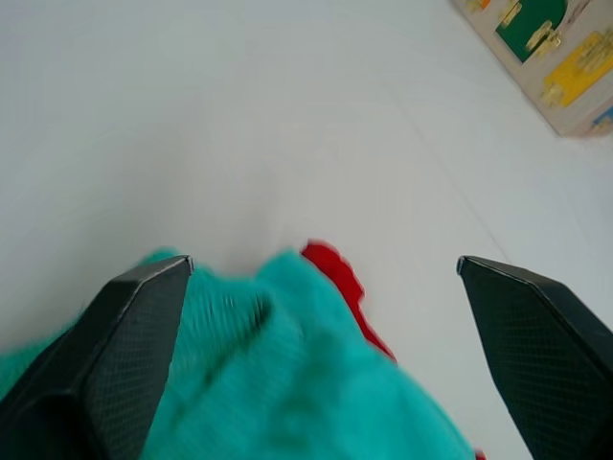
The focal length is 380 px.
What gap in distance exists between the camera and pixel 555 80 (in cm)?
48.5

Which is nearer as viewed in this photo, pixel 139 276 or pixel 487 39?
pixel 139 276

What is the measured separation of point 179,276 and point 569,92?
54.9 centimetres

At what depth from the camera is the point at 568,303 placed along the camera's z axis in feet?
0.225

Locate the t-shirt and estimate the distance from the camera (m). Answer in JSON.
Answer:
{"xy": [335, 273], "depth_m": 0.205}

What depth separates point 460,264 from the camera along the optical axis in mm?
106

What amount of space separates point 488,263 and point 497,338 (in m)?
0.018

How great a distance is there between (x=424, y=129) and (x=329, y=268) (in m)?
0.226

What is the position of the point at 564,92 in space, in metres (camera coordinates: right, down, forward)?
(0.324, -0.165, 0.478)

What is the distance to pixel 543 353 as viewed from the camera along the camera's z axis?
0.069 m

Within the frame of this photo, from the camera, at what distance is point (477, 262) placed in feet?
0.316

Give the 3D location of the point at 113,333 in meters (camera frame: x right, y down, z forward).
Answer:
(-0.032, 0.018, 0.062)

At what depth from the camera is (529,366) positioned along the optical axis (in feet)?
0.239

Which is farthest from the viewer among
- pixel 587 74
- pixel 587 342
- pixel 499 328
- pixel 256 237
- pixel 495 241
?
pixel 587 74

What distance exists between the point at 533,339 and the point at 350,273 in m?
0.140

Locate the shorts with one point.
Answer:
[288, 384]

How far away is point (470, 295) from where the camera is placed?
0.331ft

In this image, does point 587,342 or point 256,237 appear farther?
point 256,237

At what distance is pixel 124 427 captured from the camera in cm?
6.4
